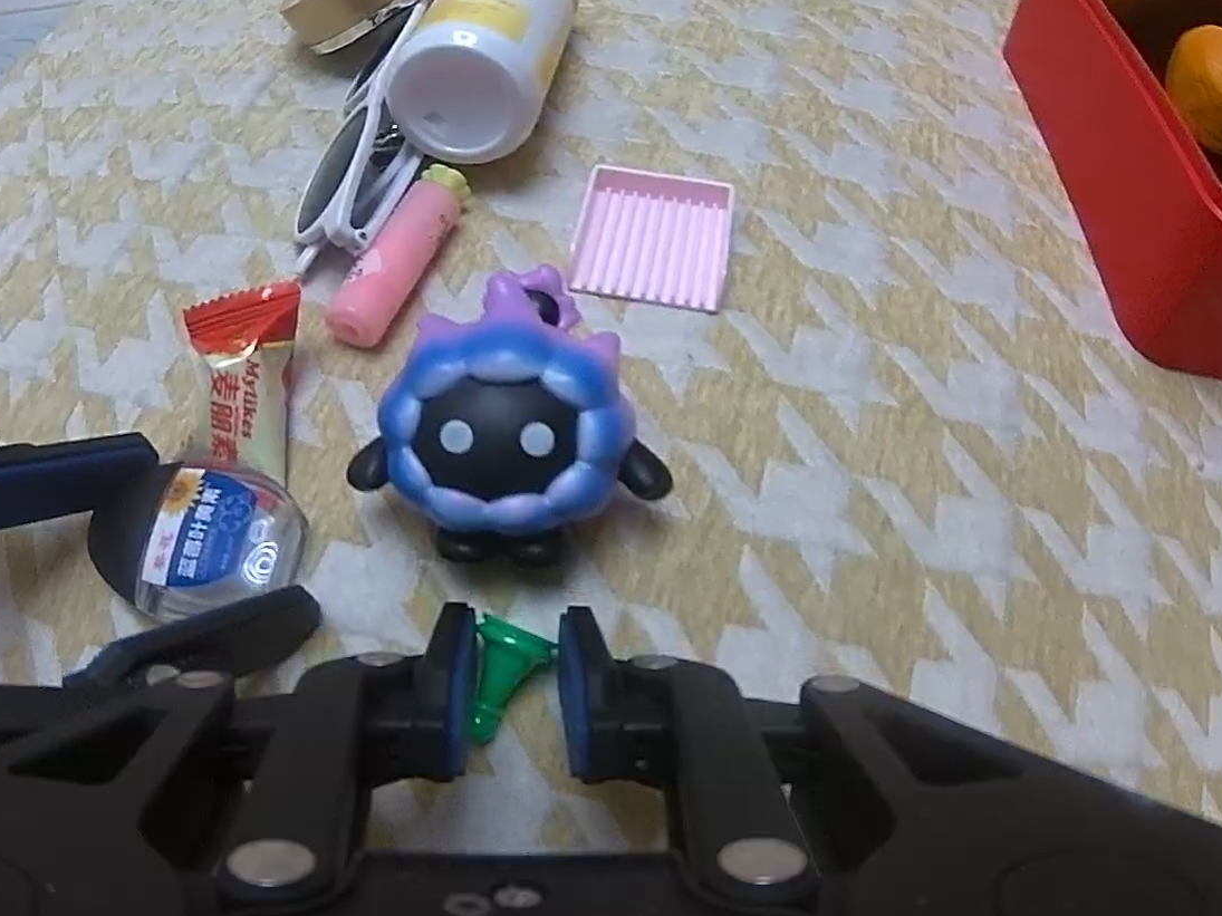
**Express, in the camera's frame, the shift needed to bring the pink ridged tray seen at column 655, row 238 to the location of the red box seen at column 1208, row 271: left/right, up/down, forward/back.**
Right 152 mm, down 10 mm, back 61 mm

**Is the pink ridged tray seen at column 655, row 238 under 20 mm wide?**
No

